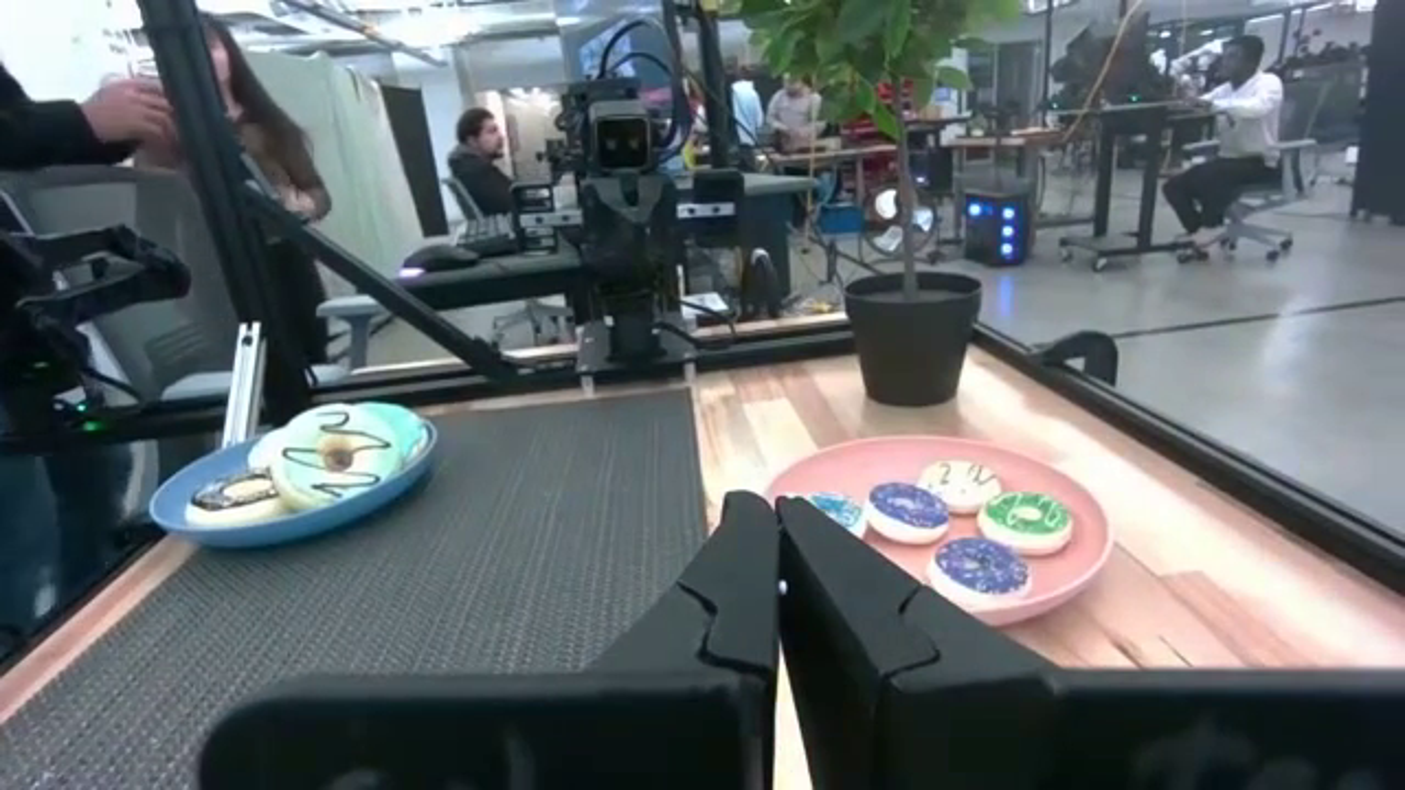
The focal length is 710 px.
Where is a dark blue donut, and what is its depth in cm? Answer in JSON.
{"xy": [901, 501], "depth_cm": 42.4}
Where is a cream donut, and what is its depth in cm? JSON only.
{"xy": [339, 453], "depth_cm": 50.3}
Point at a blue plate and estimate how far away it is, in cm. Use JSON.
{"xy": [227, 461], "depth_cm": 56.3}
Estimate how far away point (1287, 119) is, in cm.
369.0
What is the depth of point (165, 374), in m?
0.774
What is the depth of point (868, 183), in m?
3.588
